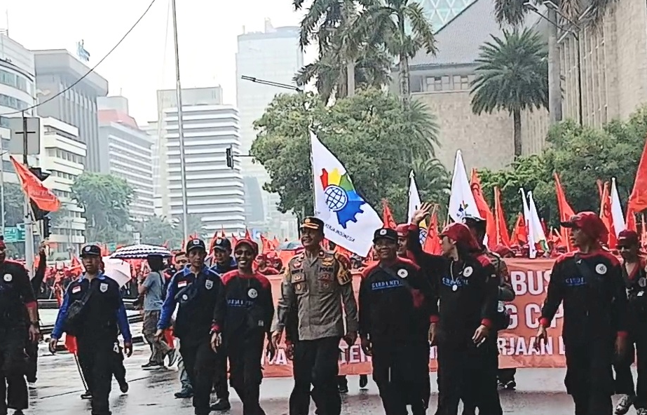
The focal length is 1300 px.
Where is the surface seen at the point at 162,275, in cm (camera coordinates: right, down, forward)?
(-237, 101, 1921)

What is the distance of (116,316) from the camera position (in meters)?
12.0

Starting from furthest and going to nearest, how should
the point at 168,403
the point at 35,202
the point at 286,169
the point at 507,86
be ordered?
the point at 507,86
the point at 286,169
the point at 35,202
the point at 168,403

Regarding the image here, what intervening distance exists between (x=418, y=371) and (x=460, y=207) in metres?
9.90

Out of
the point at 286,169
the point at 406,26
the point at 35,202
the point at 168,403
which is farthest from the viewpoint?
the point at 406,26

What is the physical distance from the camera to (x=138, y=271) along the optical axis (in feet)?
133

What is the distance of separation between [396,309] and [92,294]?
3231mm

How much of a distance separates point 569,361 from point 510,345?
18.5 ft

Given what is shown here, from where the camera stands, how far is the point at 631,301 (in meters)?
11.6

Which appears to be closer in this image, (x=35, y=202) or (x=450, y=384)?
(x=450, y=384)

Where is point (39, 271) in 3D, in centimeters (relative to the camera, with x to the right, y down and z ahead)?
(-289, 65, 1318)

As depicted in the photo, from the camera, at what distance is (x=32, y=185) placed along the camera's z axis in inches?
943

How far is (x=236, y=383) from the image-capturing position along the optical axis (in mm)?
11211

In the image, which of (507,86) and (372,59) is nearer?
(372,59)

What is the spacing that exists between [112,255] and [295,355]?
26880 mm

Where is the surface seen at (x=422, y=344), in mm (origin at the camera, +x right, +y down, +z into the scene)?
(765, 1061, 10069)

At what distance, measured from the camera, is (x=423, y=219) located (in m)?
10.9

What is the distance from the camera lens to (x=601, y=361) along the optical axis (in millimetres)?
9204

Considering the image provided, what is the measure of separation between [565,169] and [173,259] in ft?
118

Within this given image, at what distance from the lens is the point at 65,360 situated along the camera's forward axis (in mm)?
22991

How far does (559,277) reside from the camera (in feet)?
31.0

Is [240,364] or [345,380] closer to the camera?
[240,364]

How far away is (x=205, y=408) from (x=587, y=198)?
45800 millimetres
